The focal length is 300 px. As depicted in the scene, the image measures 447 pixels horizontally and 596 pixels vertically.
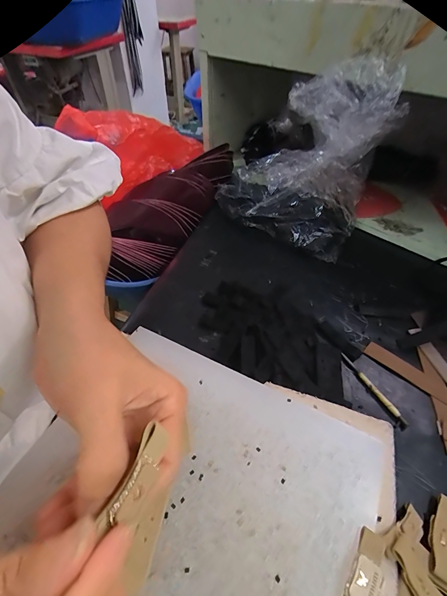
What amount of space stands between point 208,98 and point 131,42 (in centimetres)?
202.1

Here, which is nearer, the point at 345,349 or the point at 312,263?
the point at 345,349

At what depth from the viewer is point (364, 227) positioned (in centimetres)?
52.6

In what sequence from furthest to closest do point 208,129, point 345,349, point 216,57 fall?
point 208,129
point 216,57
point 345,349

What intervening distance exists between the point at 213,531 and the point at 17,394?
0.165m

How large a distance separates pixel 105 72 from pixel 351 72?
204.8 cm

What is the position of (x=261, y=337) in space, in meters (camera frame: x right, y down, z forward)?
(0.044, 0.045, 0.341)

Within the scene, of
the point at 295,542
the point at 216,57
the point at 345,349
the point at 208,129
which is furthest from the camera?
the point at 208,129

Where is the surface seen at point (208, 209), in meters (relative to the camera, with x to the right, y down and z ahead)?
(-0.028, -0.167, 0.560)

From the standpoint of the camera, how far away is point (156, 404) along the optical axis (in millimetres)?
164

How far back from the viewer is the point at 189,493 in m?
0.221

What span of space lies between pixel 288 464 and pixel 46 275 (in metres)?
0.240

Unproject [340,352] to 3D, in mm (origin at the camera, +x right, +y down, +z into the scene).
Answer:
(141, 66, 357)

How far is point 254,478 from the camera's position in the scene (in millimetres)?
229

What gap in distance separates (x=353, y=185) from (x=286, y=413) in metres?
0.434

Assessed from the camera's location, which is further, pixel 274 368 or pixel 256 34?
pixel 256 34

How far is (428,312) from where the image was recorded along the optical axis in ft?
1.304

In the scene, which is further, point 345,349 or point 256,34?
point 256,34

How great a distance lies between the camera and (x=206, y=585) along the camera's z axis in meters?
0.189

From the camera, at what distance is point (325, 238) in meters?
0.473

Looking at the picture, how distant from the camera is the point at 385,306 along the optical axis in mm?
413

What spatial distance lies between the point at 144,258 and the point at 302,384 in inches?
15.79

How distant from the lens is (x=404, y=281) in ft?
1.496
